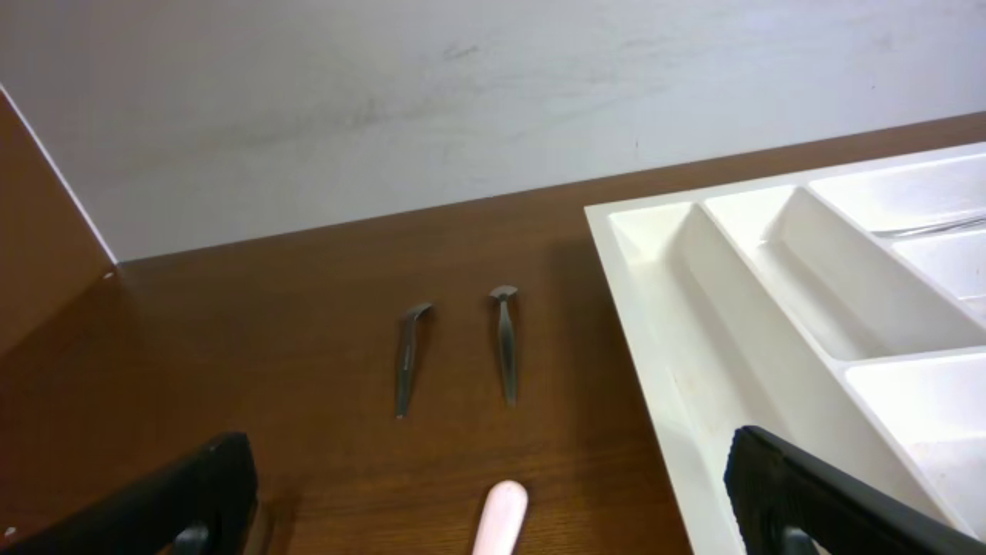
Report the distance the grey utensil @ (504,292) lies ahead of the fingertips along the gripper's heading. 0.312 meters.
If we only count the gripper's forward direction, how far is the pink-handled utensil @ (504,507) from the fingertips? 0.108 meters.
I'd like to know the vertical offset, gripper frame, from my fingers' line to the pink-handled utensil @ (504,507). Down by 0.147 meters.
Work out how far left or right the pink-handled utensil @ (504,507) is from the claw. Right by 0.005 meters.
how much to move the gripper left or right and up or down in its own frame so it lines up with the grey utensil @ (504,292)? Right by 0.008 meters; down by 0.128 meters.
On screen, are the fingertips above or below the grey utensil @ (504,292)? Below.
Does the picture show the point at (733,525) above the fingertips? No.
